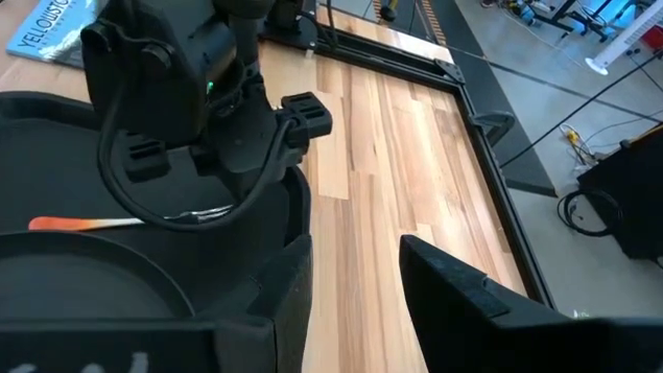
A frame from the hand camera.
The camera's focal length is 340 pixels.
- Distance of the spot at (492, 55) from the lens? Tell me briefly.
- In this image, the depth of the spot at (492, 55) is roughly 330.6 cm.
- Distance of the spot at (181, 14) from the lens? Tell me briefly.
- In this image, the depth of the spot at (181, 14) is roughly 17.0 cm.
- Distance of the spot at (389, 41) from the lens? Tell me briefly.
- In this image, the depth of the spot at (389, 41) is roughly 74.8 cm.
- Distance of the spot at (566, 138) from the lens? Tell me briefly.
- In this image, the depth of the spot at (566, 138) is roughly 281.8 cm.
